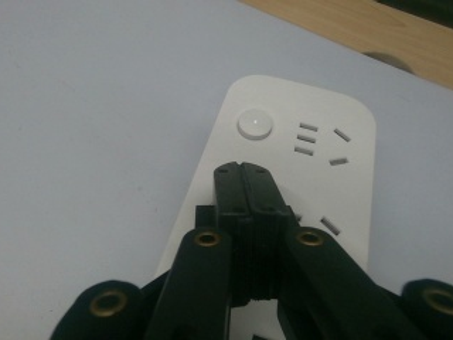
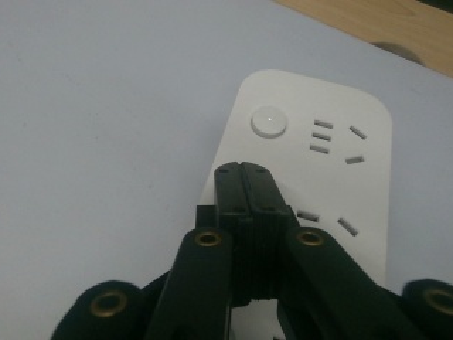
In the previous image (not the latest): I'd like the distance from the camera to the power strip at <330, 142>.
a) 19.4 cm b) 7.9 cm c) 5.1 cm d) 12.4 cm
d

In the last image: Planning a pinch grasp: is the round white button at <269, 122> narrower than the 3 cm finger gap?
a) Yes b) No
a

